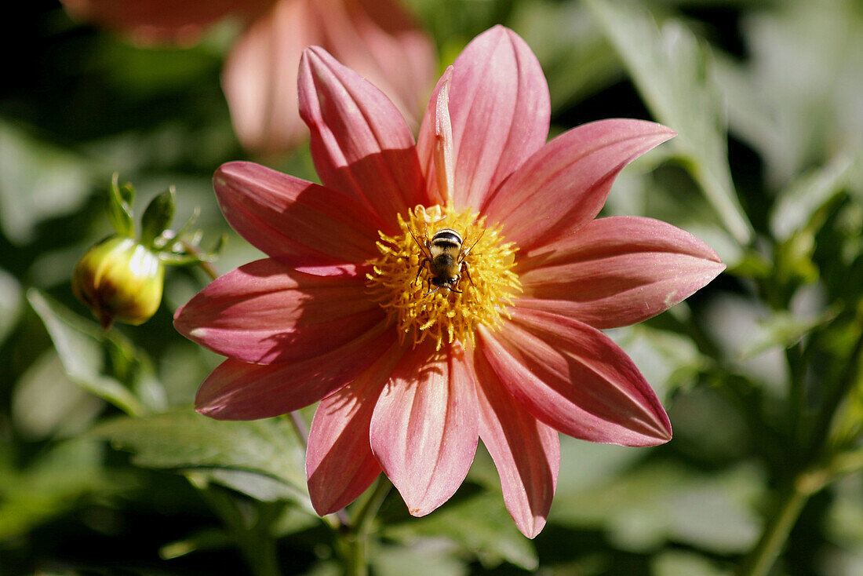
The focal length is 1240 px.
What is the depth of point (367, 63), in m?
0.281
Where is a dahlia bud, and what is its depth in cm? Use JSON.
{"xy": [119, 281], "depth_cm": 21.5}
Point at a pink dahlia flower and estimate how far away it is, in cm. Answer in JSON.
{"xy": [430, 308], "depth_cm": 22.7}
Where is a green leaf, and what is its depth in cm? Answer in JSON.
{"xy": [217, 452], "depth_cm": 22.3}
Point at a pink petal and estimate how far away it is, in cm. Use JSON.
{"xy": [616, 272], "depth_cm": 21.3}
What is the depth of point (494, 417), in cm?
21.9
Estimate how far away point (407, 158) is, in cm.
21.9
